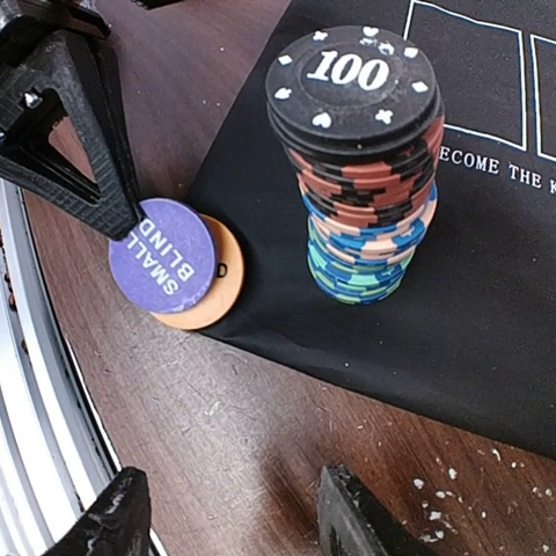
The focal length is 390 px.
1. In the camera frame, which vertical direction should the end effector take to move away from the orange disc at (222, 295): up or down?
down
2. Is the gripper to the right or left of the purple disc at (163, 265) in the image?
right
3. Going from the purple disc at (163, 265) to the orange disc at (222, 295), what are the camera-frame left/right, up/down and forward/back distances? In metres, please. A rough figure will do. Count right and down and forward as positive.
0.02, 0.01, 0.00
